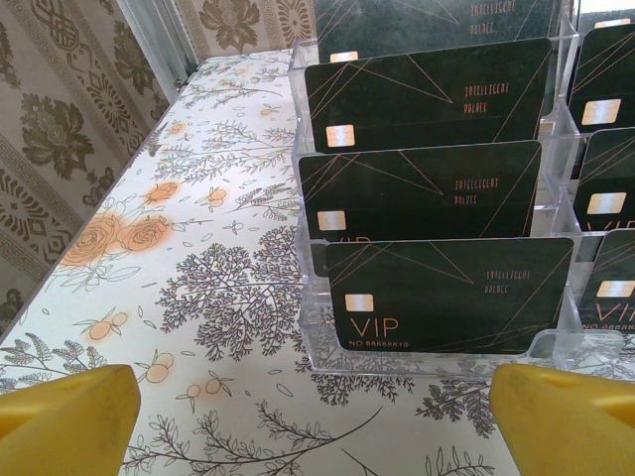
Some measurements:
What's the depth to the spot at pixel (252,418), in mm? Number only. 160
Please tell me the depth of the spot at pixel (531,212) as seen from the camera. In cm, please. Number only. 14.1
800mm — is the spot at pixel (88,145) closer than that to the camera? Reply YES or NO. YES
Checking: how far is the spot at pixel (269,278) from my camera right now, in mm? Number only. 206
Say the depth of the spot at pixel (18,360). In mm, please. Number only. 200
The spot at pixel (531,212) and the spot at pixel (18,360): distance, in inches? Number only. 10.0
